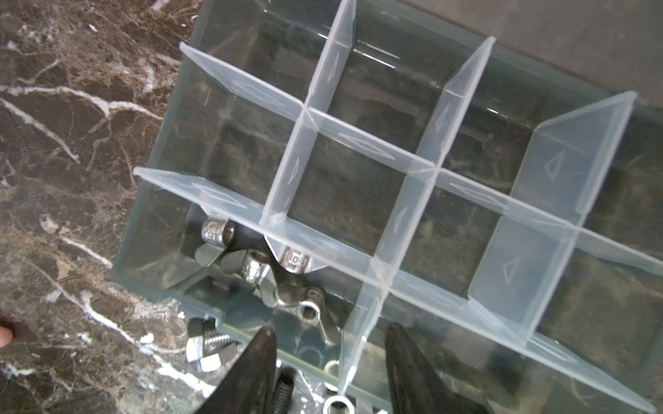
The z-distance from the camera to the surface at (420, 159) is 115 millimeters.
The z-distance from the camera to the surface at (354, 180) is 174 millimeters.
The z-distance from the camera to the surface at (402, 57) is 157 millimeters.
The z-distance from the camera to the surface at (121, 354) is 193 millimeters.
